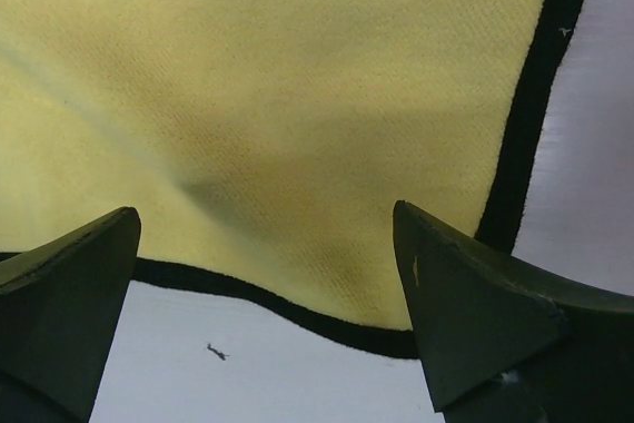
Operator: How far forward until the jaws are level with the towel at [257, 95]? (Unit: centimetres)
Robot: It's 4.7 centimeters.
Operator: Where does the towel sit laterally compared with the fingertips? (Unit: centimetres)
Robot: 0.3 centimeters left, more or less.
